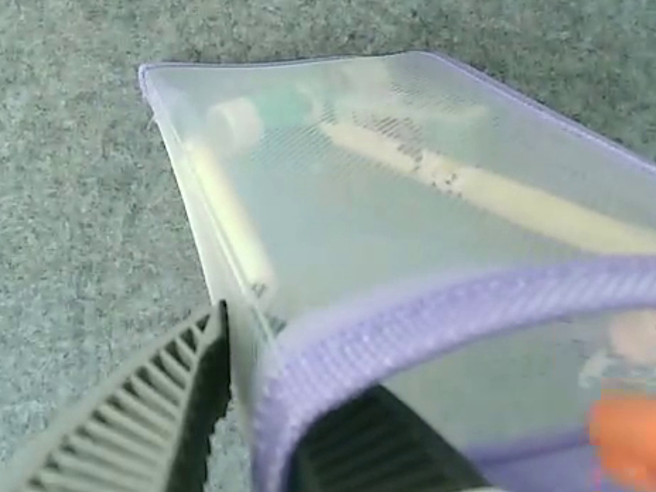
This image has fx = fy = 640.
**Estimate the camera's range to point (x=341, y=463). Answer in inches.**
~3.6 in

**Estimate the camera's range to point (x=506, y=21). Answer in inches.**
~11.6 in

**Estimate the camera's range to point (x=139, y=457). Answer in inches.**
~3.5 in

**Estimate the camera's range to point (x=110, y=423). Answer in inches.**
~3.8 in

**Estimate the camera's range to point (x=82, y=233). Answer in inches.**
~10.9 in

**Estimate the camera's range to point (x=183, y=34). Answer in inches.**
~11.1 in

